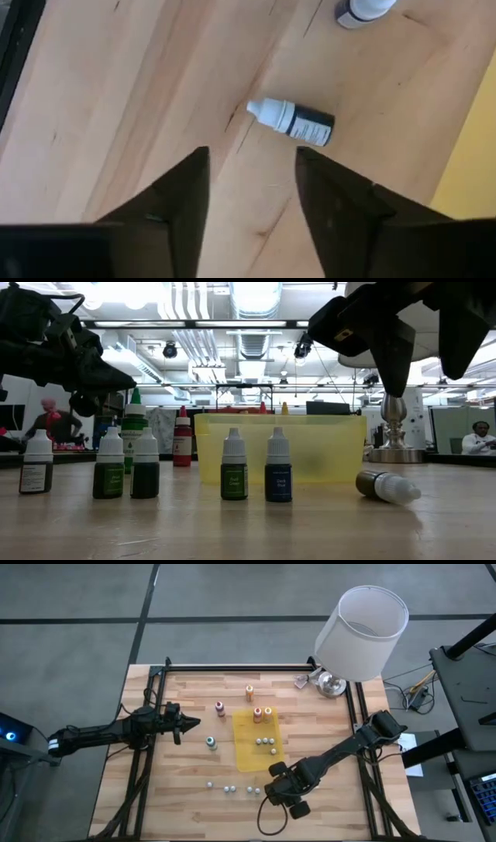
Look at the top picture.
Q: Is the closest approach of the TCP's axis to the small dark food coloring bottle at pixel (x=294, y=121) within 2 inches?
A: yes
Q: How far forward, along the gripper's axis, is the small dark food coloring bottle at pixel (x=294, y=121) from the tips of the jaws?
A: Looks like 53 millimetres.
